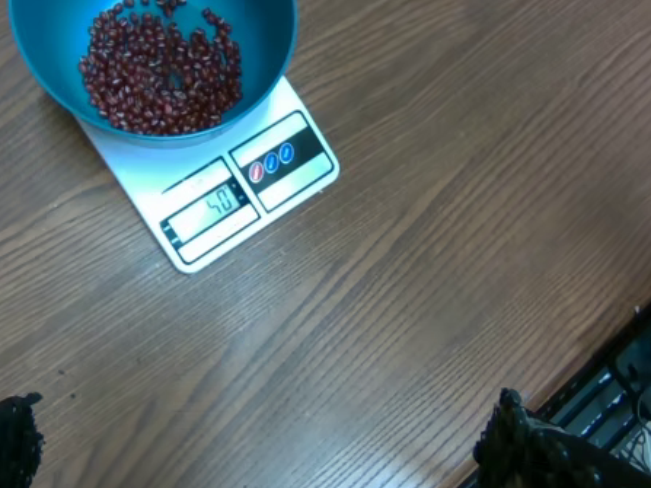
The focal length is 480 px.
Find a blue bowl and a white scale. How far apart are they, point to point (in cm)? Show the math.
Blue bowl: at (50, 16), depth: about 29.9 cm
White scale: at (211, 190), depth: about 35.6 cm
Offset across the image: about 14.1 cm
Depth offset = 35.6 - 29.9 = 5.7 cm
Total distance = sqrt(offset across the image^2 + depth offset^2) = sqrt(14.1^2 + 5.7^2) = 15.2 cm
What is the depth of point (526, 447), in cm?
8.5
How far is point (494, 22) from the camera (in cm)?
43.9
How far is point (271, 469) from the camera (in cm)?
35.6
